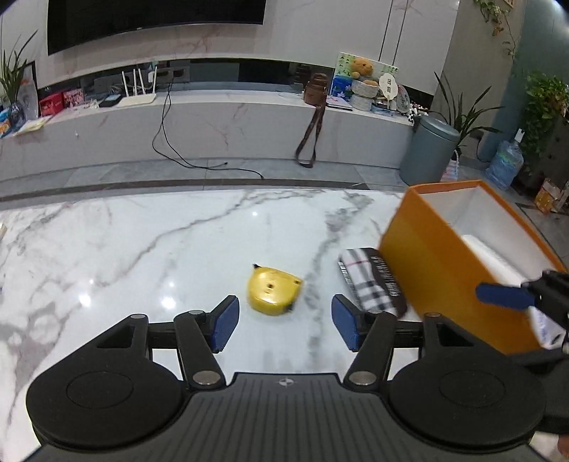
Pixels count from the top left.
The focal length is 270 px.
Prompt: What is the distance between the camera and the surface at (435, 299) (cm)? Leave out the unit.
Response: 25.6

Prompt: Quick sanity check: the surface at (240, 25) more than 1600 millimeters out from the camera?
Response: no

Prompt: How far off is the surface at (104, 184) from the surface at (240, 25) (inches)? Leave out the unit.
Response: 40.0

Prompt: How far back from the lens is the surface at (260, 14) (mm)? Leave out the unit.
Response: 887

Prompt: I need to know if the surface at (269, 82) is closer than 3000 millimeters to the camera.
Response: yes

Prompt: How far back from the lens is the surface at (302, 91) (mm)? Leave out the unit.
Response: 1329

